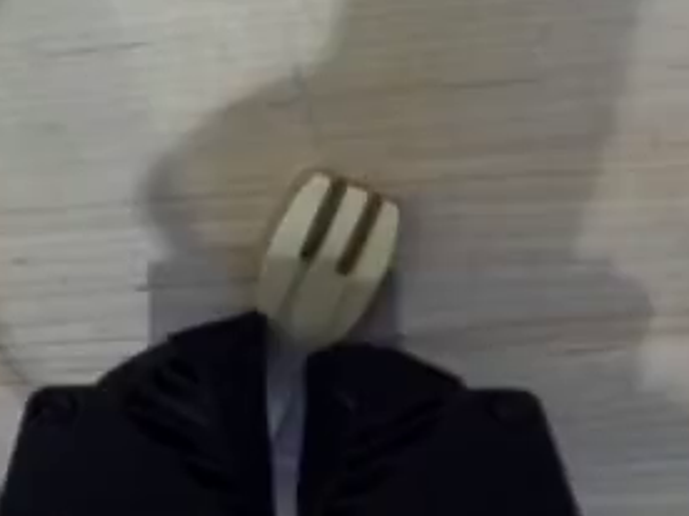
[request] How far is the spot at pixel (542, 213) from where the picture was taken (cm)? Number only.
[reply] 19.8
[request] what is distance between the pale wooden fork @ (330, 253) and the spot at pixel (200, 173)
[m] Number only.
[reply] 0.034
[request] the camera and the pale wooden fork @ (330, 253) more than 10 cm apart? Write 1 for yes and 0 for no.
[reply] 1
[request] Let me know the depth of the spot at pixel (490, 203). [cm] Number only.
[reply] 19.7
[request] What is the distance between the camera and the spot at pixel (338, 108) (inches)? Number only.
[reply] 7.5
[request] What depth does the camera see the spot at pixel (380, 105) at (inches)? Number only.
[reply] 7.5
